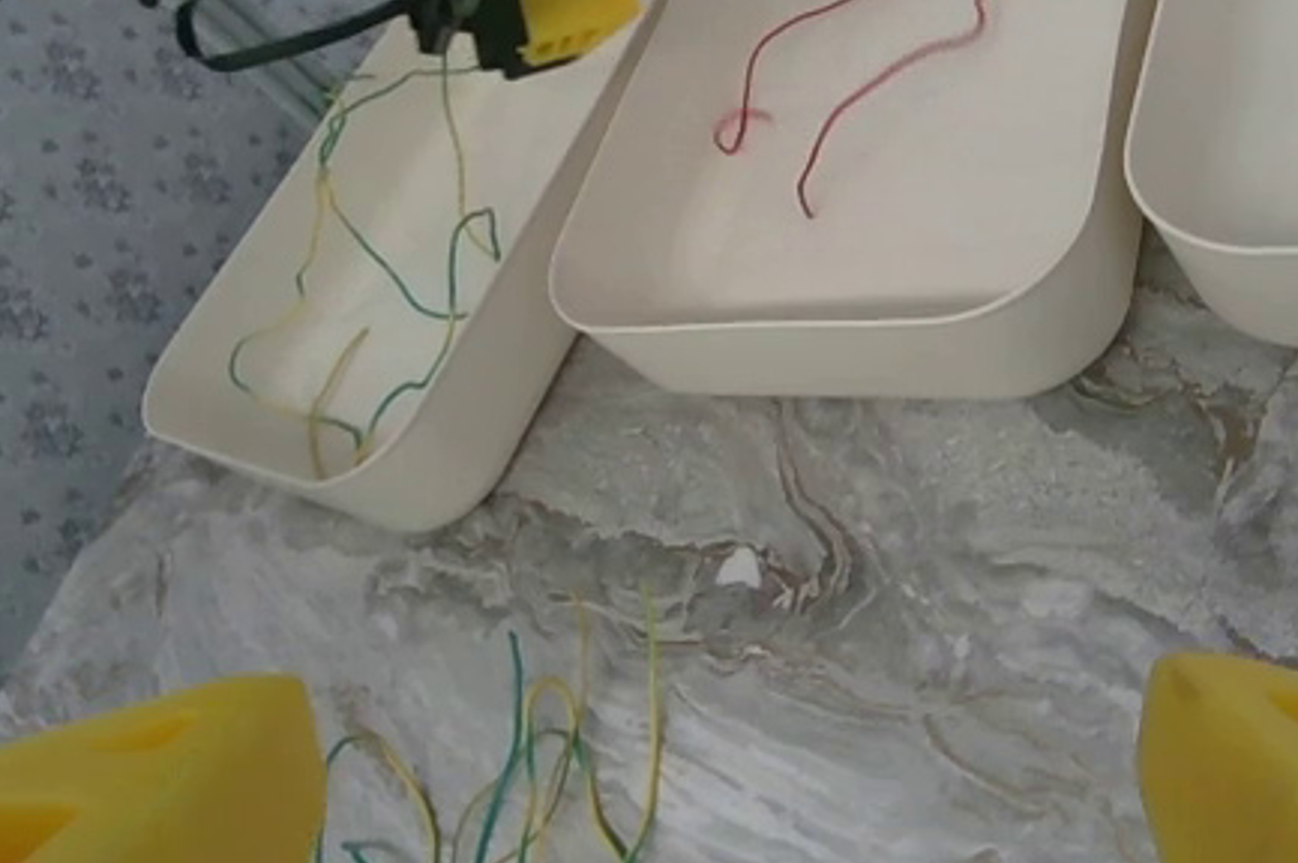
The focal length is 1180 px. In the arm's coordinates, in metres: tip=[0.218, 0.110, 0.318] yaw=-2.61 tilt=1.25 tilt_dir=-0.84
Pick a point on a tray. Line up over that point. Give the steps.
Tray: at (966, 253)
Spot straight below the gripper: below the picture
Offset right in the picture ≈ -0.047 m
Offset up in the picture ≈ 0.322 m
Picture right, in the arm's axes = (cos(yaw), sin(yaw)) = (cos(-2.61), sin(-2.61)) = (-0.862, -0.507)
Picture up, in the arm's axes = (-sin(yaw), cos(yaw)) = (0.507, -0.862)
Move = offset right × picture right + offset up × picture up = -0.047 × (-0.862, -0.507) + 0.322 × (0.507, -0.862) = (0.204, -0.254) m
Target = tip + move = (0.218, 0.110) + (0.204, -0.254) = (0.422, -0.144) m
Distance to move = √(0.204² + (-0.254)²) = 0.326 m
Lined up already (within 0.02 m)? 0.326 ≥ 0.02, so no
